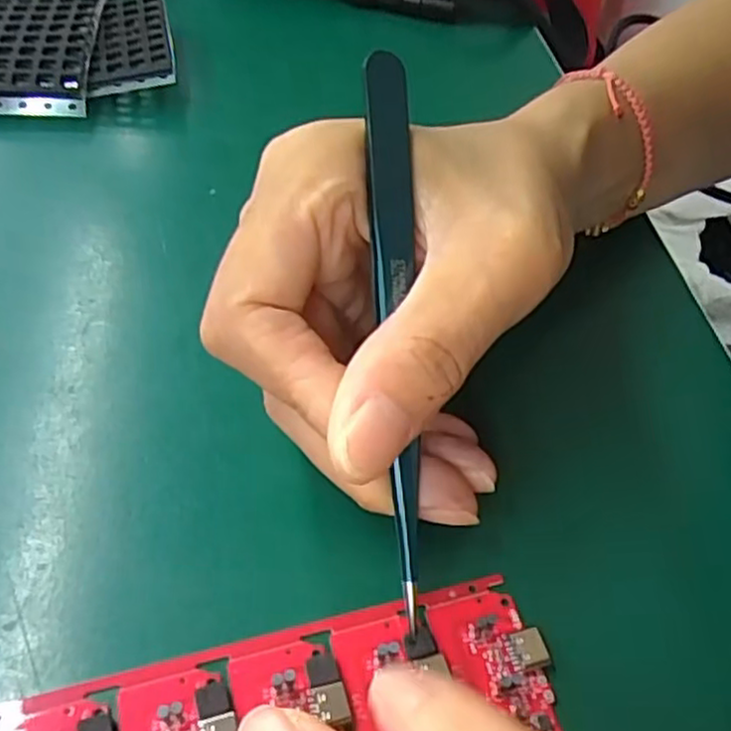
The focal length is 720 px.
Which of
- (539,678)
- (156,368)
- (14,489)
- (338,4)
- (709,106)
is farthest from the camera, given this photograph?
(338,4)

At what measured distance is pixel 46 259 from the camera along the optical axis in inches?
8.95

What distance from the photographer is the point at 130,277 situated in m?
0.228

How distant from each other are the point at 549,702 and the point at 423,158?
12.2 centimetres

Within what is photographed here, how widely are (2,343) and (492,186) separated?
0.144 metres

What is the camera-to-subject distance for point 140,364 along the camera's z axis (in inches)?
8.07

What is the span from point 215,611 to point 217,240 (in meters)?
0.132

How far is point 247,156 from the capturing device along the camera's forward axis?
0.936 feet

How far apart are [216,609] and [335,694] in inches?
1.29

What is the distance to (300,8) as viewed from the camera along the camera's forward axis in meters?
0.373

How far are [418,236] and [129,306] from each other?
0.102 m

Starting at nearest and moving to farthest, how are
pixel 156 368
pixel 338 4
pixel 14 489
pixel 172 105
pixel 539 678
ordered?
pixel 539 678
pixel 14 489
pixel 156 368
pixel 172 105
pixel 338 4

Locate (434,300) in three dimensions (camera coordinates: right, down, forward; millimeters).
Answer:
(14, -14, 149)

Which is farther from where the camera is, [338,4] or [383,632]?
[338,4]

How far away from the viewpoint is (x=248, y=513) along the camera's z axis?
0.175 meters

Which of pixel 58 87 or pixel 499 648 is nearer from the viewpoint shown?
pixel 499 648

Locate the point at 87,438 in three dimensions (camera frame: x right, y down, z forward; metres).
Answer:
(-0.072, 0.019, 0.186)

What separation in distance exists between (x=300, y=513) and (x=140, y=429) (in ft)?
0.162

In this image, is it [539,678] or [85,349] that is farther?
[85,349]

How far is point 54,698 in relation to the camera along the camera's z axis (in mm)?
144

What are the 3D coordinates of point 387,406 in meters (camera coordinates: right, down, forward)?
(0.004, 0.008, 0.140)

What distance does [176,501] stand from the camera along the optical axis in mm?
176

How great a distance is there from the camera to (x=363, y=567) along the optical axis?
16.8 centimetres
